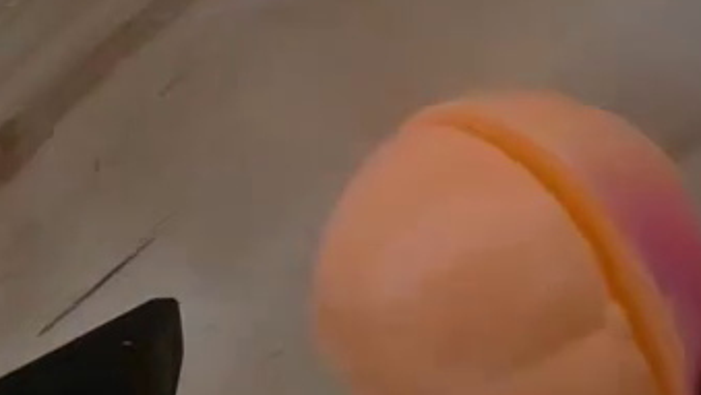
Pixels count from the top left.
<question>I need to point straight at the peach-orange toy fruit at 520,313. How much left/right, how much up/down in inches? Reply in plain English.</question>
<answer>To point right at the peach-orange toy fruit at 520,313, I need to shift 0.4in right and 0.7in up.</answer>
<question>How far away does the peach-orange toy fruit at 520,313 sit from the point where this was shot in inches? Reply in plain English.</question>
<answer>The z-distance from the camera to the peach-orange toy fruit at 520,313 is 3.1in.</answer>
